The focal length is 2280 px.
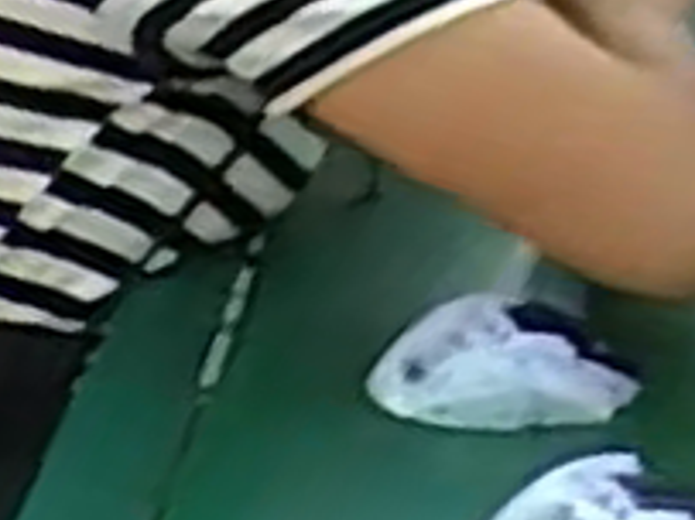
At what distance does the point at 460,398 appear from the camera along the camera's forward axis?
0.939 metres

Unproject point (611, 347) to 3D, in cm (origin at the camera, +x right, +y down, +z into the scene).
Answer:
(10.8, 3.6, 95.3)

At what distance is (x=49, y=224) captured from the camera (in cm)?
101.6

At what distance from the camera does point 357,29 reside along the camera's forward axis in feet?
3.132

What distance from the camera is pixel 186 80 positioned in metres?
0.987

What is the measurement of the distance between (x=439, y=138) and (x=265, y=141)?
0.078m

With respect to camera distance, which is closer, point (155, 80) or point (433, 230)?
point (155, 80)

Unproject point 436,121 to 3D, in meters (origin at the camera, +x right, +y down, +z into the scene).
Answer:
(0.037, -0.059, 0.977)

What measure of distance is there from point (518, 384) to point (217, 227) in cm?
17.9

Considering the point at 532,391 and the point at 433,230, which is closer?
the point at 532,391

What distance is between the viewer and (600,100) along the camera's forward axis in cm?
95.2

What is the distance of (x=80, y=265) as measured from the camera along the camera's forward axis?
102.4 centimetres

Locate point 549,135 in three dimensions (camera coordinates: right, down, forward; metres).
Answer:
(0.084, -0.052, 0.972)

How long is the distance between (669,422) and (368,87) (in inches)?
7.29

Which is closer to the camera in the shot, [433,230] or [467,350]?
[467,350]

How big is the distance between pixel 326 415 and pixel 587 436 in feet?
0.395

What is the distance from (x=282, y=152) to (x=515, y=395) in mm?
162

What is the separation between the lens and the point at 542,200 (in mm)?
1019

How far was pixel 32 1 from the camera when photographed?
965 millimetres

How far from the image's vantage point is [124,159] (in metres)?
1.008

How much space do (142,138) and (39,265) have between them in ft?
0.248
